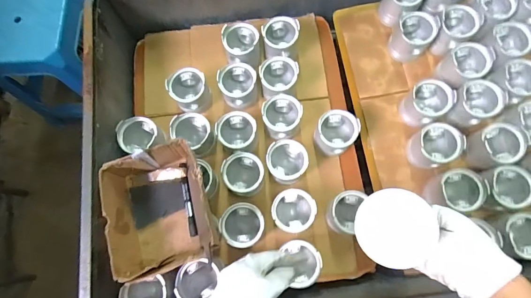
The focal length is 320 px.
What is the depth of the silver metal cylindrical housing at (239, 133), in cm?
72.1
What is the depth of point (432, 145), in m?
0.64
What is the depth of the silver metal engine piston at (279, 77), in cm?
75.3
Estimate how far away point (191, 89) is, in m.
0.71
